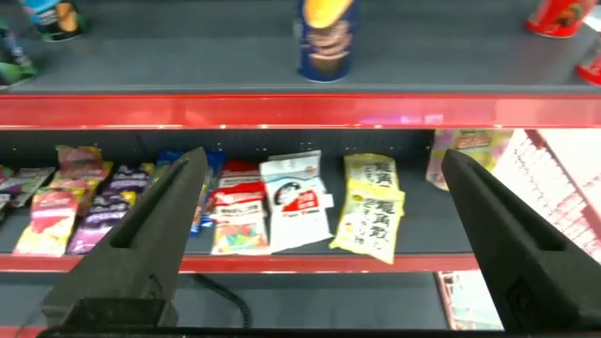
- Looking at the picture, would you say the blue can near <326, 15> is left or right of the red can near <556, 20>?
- left
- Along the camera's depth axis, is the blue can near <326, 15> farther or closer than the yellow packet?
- closer
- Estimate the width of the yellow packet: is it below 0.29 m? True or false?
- true
